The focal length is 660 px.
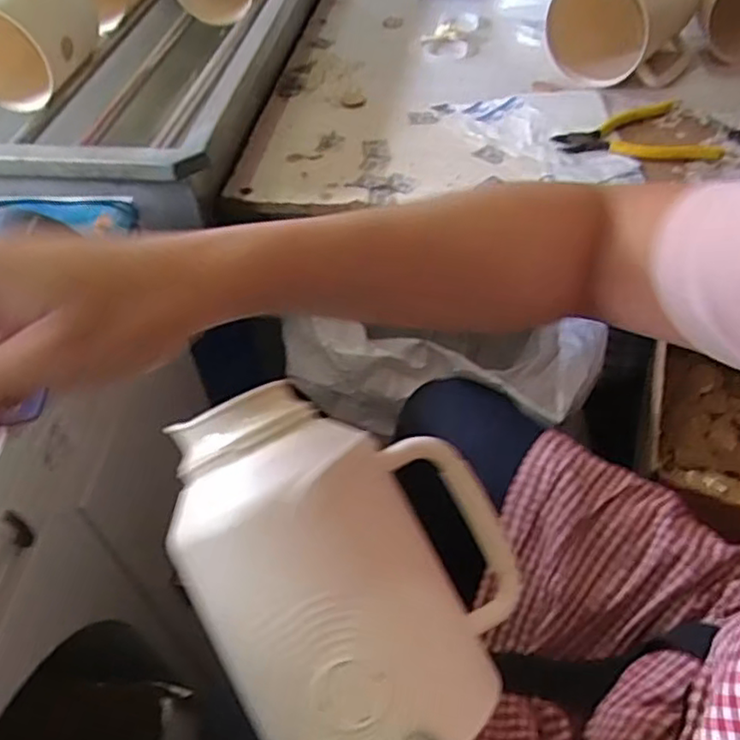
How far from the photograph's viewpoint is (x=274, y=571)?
1.070 ft

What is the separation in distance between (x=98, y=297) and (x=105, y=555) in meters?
0.41

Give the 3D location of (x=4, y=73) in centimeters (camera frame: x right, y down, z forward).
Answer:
(-48.7, -39.5, 87.5)

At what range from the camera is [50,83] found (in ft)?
2.91

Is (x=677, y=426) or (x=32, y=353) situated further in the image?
(x=677, y=426)

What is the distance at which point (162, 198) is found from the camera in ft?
2.25

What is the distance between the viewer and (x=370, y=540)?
0.36 meters

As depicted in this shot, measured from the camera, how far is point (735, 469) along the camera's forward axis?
0.79 metres

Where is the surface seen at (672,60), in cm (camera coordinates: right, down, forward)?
(40.0, -41.0, 87.2)

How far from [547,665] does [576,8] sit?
760mm

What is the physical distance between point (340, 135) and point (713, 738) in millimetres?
706

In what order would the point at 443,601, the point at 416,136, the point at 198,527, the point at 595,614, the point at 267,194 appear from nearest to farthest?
1. the point at 198,527
2. the point at 443,601
3. the point at 595,614
4. the point at 267,194
5. the point at 416,136

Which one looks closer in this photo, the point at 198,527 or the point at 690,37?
the point at 198,527

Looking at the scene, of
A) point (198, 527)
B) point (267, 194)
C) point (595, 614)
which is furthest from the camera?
point (267, 194)

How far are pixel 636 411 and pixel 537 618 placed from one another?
0.51 m

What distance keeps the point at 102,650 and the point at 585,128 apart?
2.549 ft

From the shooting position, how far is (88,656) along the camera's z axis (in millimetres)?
633

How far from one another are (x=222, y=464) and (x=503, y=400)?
15.29 inches

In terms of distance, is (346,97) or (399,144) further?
(346,97)

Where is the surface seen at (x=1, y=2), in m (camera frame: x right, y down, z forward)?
(-0.451, -0.449, 0.804)

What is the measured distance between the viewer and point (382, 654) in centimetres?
34.0

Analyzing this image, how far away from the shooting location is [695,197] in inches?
12.60

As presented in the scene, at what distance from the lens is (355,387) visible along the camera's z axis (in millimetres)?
817
